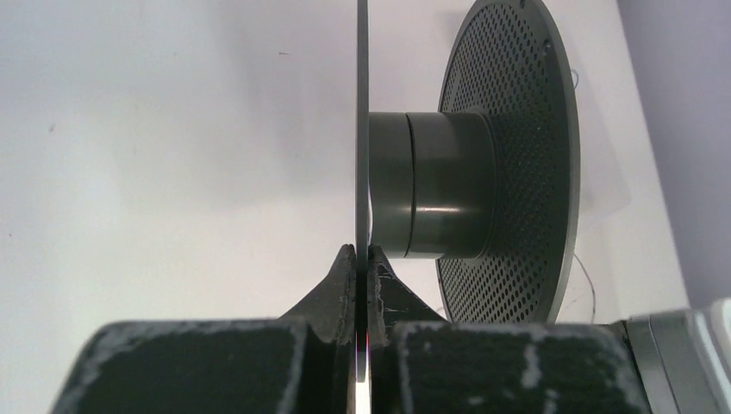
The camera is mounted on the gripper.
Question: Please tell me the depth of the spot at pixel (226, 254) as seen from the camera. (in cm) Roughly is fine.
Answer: 35 centimetres

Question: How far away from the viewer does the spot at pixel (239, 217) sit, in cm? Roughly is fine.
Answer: 36 centimetres

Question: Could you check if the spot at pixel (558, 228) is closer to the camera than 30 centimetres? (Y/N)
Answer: Y

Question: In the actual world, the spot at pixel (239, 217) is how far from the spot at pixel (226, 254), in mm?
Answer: 37 millimetres

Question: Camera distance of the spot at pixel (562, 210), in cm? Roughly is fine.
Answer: 12 centimetres

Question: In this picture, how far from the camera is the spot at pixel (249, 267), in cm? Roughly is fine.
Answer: 36 centimetres

